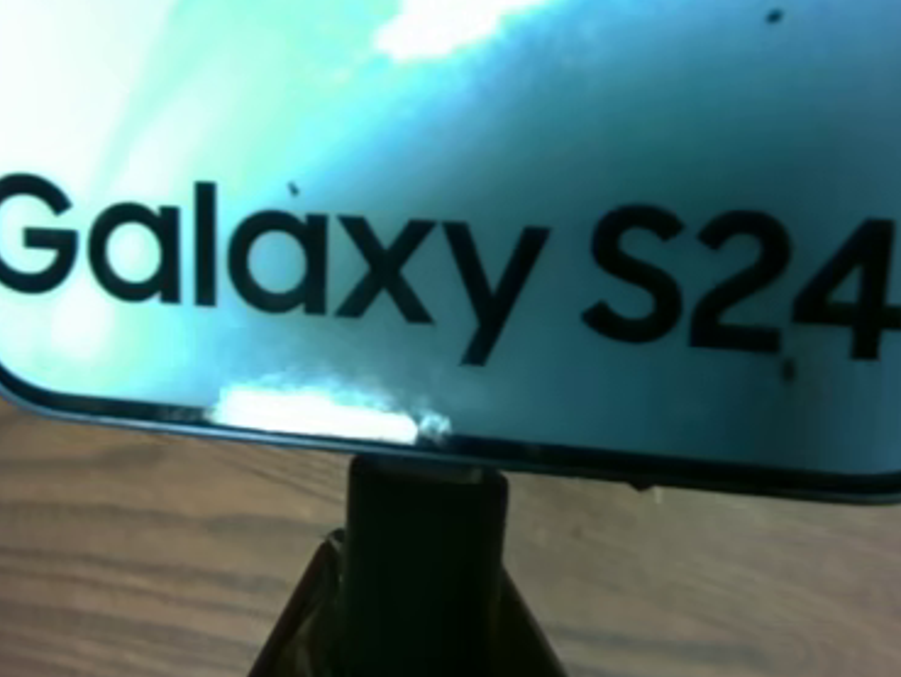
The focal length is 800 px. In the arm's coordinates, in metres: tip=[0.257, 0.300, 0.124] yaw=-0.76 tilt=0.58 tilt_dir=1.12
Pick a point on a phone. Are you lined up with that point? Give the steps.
Phone: at (516, 164)
Going straight down, the gripper lands at: (527, 476)
Error right in the picture ≈ 0.014 m
Error up in the picture ≈ 0.037 m
Picture right, in the arm's axes = (cos(yaw), sin(yaw)) = (cos(-0.76), sin(-0.76)) = (0.725, -0.689)
Picture up, in the arm's axes = (-sin(yaw), cos(yaw)) = (0.689, 0.725)
Move = error right · picture right + error up · picture up = 0.014 · (0.725, -0.689) + 0.037 · (0.689, 0.725) = (0.036, 0.017) m
Target = tip + move = (0.257, 0.300) + (0.036, 0.017) = (0.293, 0.317) m
Distance to move = √(0.036² + 0.017²) = 0.040 m
Lined up (within 0.02 m)? 0.040 ≥ 0.02, so no
